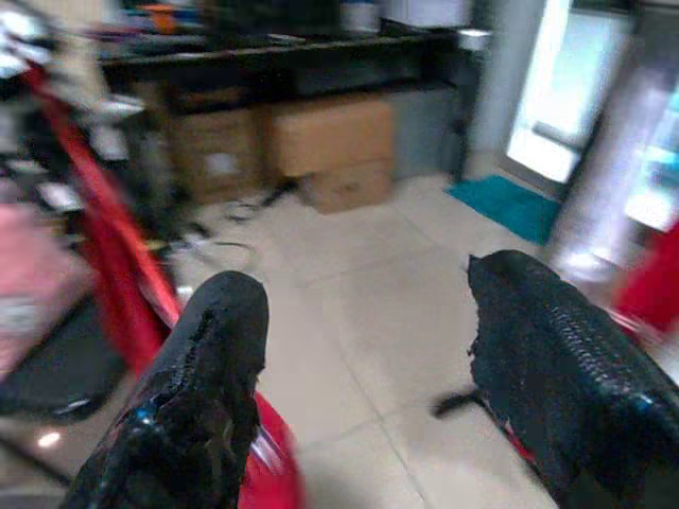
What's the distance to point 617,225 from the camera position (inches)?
23.3 in
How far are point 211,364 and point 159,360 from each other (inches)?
0.3 in
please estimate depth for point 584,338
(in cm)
6.4 cm
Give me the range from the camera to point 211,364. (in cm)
6.8 cm
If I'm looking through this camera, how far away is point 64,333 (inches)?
32.4 in
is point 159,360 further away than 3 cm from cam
yep
